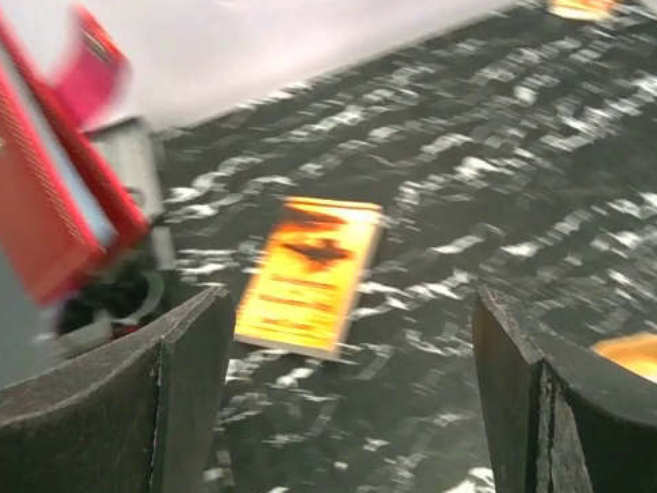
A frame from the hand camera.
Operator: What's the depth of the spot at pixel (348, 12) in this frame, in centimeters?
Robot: about 82 cm
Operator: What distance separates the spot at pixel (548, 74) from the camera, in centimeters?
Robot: about 73 cm
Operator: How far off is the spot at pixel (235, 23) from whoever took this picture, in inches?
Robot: about 31 in
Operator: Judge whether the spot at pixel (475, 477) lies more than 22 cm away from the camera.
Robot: yes
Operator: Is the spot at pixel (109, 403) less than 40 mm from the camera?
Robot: no
